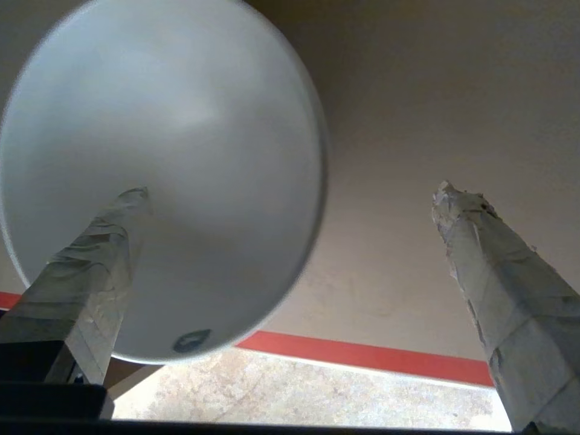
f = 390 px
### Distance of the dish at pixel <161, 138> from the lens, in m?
The camera is 0.159 metres from the dish at pixel <161, 138>.

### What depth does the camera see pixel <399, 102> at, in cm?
That's 15.8 centimetres.

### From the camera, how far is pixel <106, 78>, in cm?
It's 14.4 centimetres away.

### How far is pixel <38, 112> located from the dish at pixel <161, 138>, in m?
The distance is about 0.045 metres.

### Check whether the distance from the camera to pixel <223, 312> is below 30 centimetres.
yes

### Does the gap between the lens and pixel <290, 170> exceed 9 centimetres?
yes

